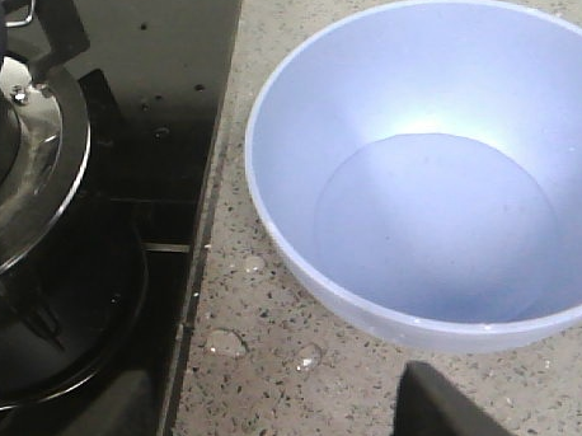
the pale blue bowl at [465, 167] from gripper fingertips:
20.5 centimeters
